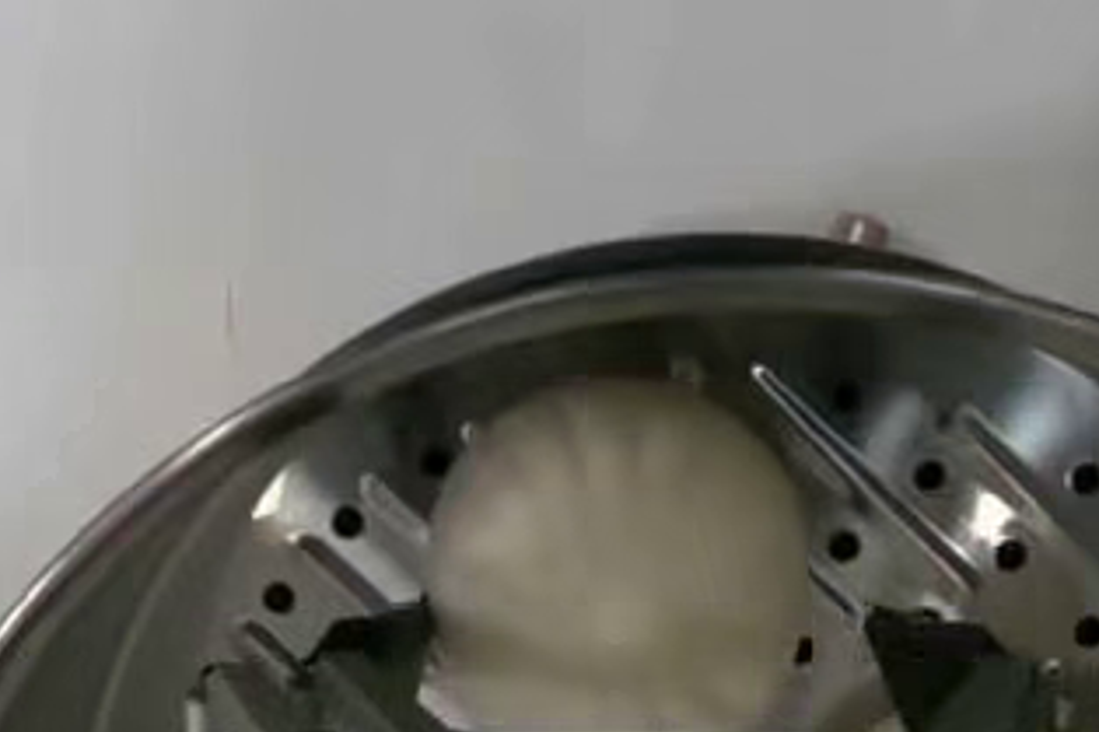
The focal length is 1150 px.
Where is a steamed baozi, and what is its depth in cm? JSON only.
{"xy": [621, 569], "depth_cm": 20.0}
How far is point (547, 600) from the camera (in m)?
0.205
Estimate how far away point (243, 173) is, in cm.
37.8
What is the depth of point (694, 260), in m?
0.168
